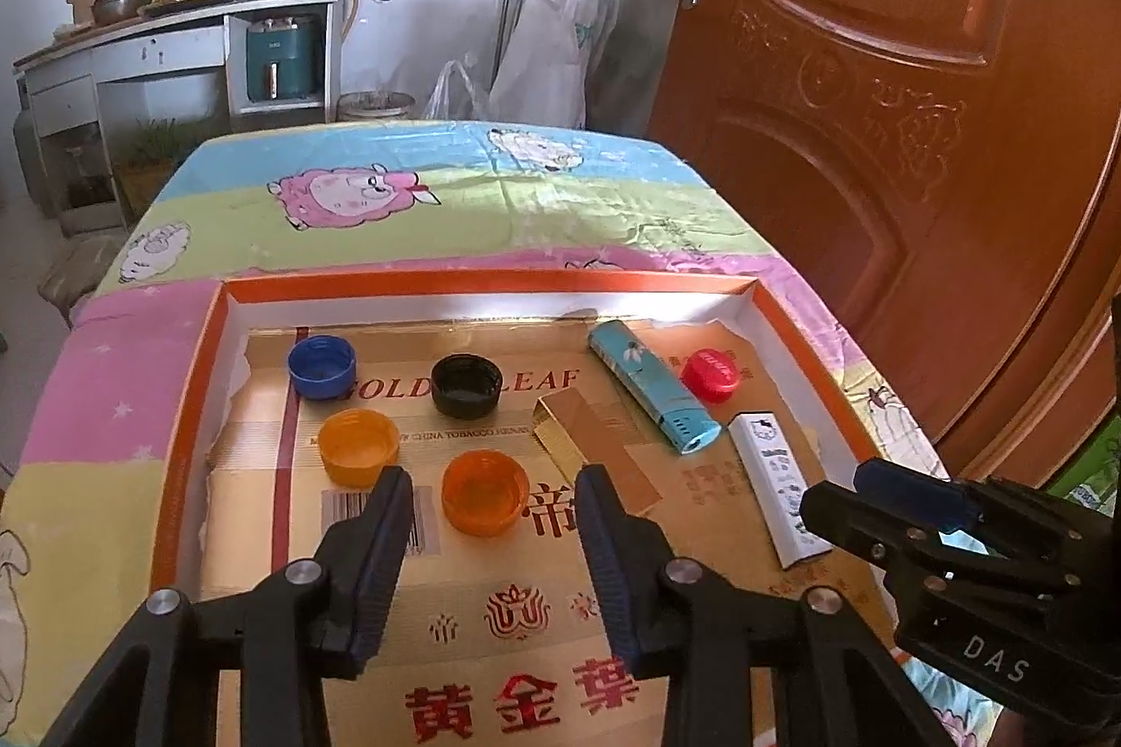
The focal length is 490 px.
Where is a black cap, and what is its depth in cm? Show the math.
Location: (467, 384)
Endpoints: (430, 386), (503, 386)
Apparent span = 503 - 430 = 73 px
Real span ≈ 3.1 cm
Depth = focal length · real span / apparent span = 490 · 3.1 / 73 = 20.8 cm
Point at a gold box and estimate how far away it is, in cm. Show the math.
Location: (594, 448)
Endpoints: (564, 476), (618, 435)
Apparent span = √((618 - 564)² + (476 - 435)²) = 68 px
Real span ≈ 2.6 cm
Depth = focal length · real span / apparent span = 490 · 2.6 / 68 = 18.7 cm
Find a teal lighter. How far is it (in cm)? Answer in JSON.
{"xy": [651, 390], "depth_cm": 21.5}
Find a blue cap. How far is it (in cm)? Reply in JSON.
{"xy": [321, 366], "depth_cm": 20.6}
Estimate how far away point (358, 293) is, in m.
0.225
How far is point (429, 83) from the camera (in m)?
1.718
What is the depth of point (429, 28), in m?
1.566
